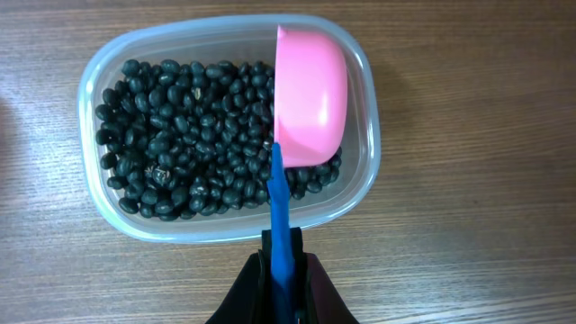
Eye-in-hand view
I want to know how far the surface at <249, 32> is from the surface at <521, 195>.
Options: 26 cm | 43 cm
26 cm
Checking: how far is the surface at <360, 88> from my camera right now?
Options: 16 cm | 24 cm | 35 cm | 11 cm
16 cm
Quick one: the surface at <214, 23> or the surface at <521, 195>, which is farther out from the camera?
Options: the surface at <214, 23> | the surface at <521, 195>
the surface at <521, 195>
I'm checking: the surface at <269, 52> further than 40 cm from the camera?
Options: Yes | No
No
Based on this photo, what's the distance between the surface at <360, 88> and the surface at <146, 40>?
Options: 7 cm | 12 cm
12 cm
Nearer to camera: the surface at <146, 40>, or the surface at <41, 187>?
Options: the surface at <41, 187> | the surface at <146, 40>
the surface at <146, 40>
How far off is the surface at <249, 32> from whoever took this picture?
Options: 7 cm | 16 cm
16 cm
